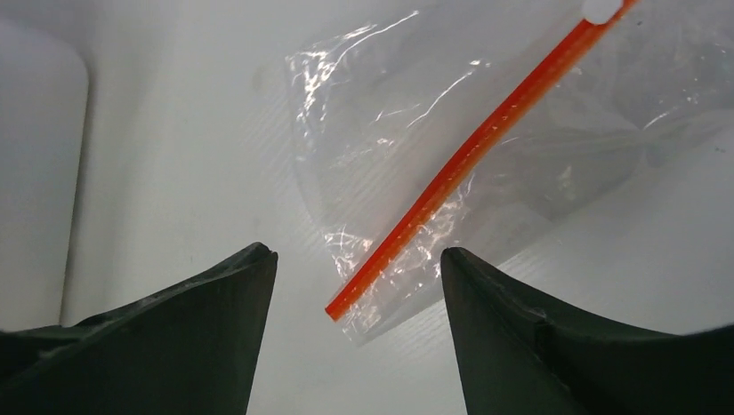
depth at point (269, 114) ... 0.281 metres.
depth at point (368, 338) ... 0.294 metres.
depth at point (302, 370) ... 0.318 metres.
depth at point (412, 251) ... 0.271 metres.
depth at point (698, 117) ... 0.209 metres.
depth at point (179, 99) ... 0.301 metres.
